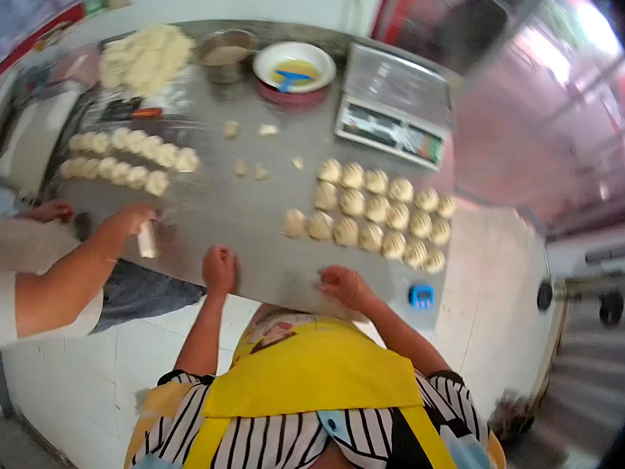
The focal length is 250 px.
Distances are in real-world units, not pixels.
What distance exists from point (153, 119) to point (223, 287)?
58.5 centimetres

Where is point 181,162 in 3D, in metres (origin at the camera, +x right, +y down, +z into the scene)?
(-0.343, -0.194, 0.586)

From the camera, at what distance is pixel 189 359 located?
378 mm

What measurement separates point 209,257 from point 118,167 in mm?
401

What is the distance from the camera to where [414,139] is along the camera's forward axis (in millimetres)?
643

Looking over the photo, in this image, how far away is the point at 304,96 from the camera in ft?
2.333

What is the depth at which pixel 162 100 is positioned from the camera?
2.083ft

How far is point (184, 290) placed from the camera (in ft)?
3.407

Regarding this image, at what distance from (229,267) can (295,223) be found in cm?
18.4

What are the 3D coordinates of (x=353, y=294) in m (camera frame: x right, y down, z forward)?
(0.081, 0.115, 0.473)

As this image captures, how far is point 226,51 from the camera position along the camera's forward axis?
61.3 centimetres

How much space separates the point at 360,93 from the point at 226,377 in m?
0.711

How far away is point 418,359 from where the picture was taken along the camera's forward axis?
15.33 inches

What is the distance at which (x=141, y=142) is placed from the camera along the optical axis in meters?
0.576

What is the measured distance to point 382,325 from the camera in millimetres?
444

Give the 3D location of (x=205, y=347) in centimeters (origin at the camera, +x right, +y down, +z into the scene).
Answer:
(-19.8, 21.4, 40.9)

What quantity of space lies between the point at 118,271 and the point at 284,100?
28.17 inches
